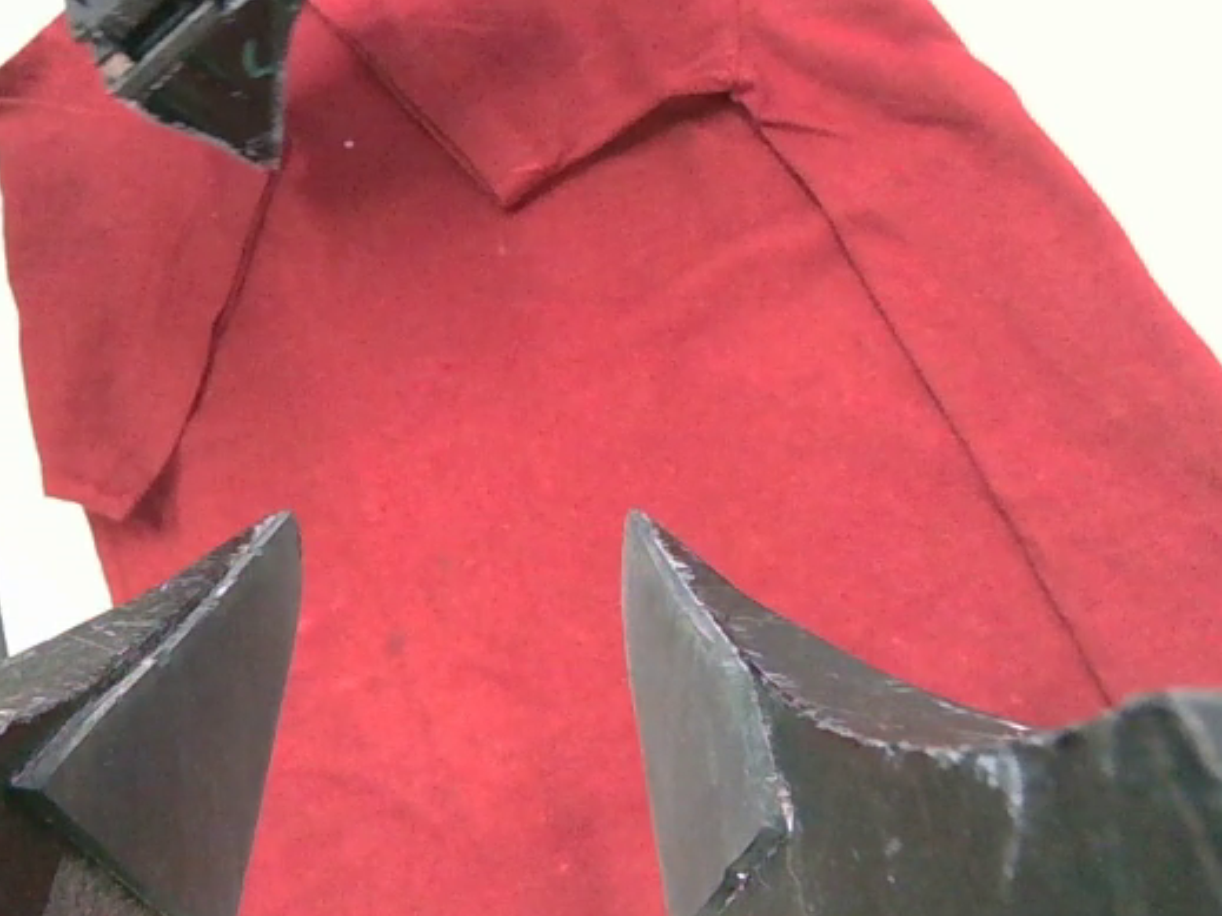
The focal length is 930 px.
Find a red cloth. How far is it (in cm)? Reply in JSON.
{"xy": [655, 215], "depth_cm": 34.4}
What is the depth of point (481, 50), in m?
0.38
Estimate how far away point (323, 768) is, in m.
0.34
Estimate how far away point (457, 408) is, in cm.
35.5
